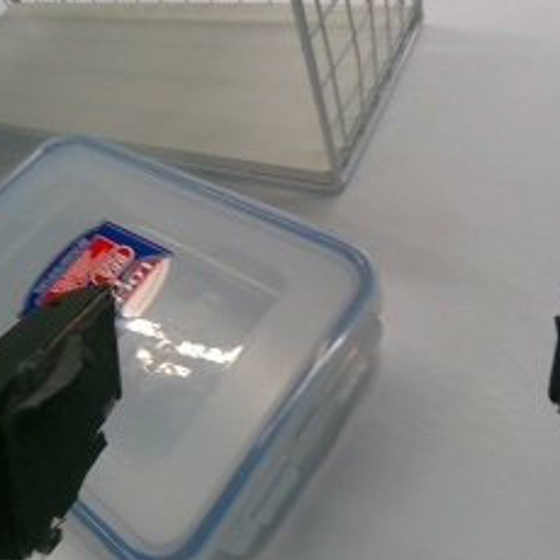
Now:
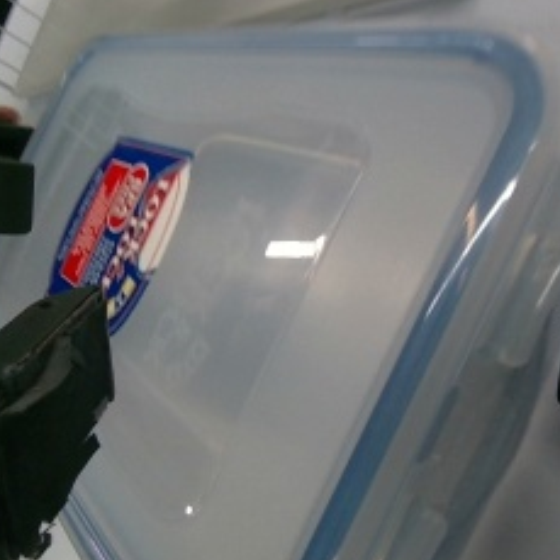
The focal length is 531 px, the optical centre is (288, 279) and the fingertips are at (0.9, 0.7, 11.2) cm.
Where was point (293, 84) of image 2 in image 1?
[246, 236]
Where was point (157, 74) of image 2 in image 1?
[140, 187]
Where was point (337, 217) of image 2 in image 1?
[261, 322]
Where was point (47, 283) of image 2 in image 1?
[20, 307]
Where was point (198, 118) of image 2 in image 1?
[174, 230]
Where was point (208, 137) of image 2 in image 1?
[182, 246]
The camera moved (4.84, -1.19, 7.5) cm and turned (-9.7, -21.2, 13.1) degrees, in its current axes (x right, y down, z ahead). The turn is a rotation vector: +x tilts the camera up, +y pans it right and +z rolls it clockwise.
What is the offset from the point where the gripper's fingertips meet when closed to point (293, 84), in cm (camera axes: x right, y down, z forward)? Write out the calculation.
Same point in image 1: (246, 236)
Lens distortion: small
Corrected for the turn = (246, 236) rotated by (9.7, 21.2, -13.1) degrees = (427, 128)
Disparity in x = 427 - 293 = 134 px
Pixels from centre = 427 - 288 = 139 px
Depth = (focal length * move right - pixels from centre * move ahead) / disparity = (531 * 4.84 - 139 * 7.5) / 134 = (2570.04 - 1042.5) / 134 = 1527.54 / 134 = 11.4 cm
Right of the camera = (x - centre x) * depth / focal length = (293 - 288) * 11.4 / 531 = 0.1 cm
Down from the camera = (y - centre y) * depth / focal length = (84 - 279) * 11.4 / 531 = -4.2 cm
From the fingertips = (right, down, depth) - fingertips = (0.1, -4.2, 11.4) - (0.9, 0.7, 11.2) = (-0.8, -4.9, 0.2) cm
If I closed now, would that point be between the fingertips? no
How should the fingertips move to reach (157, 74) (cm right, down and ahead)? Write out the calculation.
Same point in image 1: (140, 187)
Lens distortion: small
Corrected for the turn = (140, 187) rotated by (9.7, 21.2, -13.1) degrees = (310, 110)
Disparity in x = 310 - 157 = 153 px
Pixels from centre = 310 - 288 = 22 px
Depth = (focal length * move right - pixels from centre * move ahead) / disparity = (531 * 4.84 - 22 * 7.5) / 153 = (2570.04 - 165) / 153 = 2405.04 / 153 = 15.7 cm
Right of the camera = (x - centre x) * depth / focal length = (157 - 288) * 15.7 / 531 = -3.9 cm
Down from the camera = (y - centre y) * depth / focal length = (74 - 279) * 15.7 / 531 = -6.1 cm
From the fingertips = (right, down, depth) - fingertips = (-3.9, -6.1, 15.7) - (0.9, 0.7, 11.2) = (-4.8, -6.8, 4.5) cm
If I closed now, would that point be between the fingertips? no
